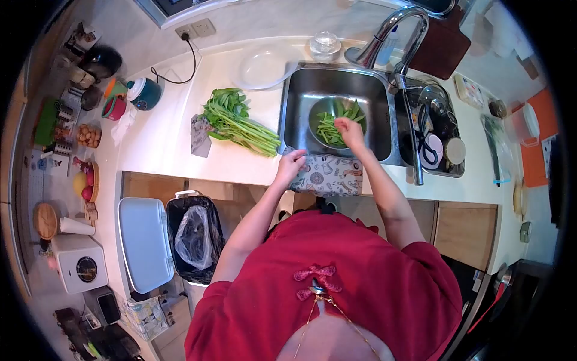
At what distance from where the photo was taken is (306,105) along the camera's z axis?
2.529 ft

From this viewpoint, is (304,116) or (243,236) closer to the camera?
(243,236)

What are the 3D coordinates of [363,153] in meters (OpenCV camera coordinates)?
(0.203, -0.070, 0.427)

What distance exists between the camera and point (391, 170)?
53.4cm

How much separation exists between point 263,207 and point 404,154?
68.6cm

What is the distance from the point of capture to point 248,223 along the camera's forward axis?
402 mm

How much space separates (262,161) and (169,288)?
5.110ft

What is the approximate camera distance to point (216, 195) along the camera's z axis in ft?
4.85

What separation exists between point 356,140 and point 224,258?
41.6 centimetres

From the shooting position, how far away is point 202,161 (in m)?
0.60

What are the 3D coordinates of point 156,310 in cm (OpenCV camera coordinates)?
(-90.4, 92.9, 83.8)

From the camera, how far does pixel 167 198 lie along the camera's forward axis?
3.425 feet

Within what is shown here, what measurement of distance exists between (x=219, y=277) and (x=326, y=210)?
11.57 inches

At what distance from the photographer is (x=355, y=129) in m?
0.44

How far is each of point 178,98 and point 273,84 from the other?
0.43 metres

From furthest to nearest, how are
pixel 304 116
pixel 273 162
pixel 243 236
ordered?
pixel 304 116, pixel 273 162, pixel 243 236

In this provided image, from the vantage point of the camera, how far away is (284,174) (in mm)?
467

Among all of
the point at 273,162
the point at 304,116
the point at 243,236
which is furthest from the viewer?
the point at 304,116

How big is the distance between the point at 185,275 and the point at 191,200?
35.7 centimetres

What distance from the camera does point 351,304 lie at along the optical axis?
15.7cm

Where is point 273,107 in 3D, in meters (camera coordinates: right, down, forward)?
(-0.032, -0.250, 0.592)
